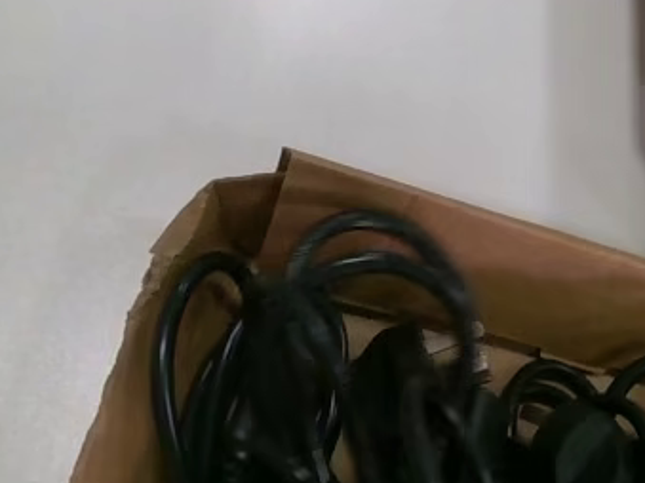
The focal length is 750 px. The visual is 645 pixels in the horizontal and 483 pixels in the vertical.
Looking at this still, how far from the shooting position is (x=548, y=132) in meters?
0.34

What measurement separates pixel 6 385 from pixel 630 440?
214 mm

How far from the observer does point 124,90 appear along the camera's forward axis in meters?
0.32

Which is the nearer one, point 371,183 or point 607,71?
point 371,183

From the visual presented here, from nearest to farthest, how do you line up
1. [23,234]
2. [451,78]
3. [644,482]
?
1. [644,482]
2. [23,234]
3. [451,78]

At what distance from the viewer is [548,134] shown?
1.129 feet

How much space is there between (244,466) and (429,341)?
95mm

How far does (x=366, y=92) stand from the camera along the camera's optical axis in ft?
1.10

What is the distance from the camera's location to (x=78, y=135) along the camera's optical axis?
11.88 inches

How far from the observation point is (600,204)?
1.089 ft

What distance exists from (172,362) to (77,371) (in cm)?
5.3

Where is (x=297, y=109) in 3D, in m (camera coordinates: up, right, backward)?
(0.056, -0.010, -0.326)

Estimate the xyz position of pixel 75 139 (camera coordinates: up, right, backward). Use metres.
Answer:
(0.040, -0.097, -0.301)

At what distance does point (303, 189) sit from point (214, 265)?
3.9cm

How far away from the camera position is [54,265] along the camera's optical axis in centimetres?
27.7

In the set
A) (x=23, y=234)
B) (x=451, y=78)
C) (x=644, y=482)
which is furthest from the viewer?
(x=451, y=78)

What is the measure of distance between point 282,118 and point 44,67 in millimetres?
98

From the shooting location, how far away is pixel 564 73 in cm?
36.2

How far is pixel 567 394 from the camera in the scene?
28.0cm

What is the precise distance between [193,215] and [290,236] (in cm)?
3.6

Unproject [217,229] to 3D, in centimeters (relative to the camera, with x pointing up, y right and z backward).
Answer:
(0.4, -3.6, -25.7)

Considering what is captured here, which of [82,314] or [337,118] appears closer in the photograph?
[82,314]

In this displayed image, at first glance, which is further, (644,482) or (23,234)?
(23,234)
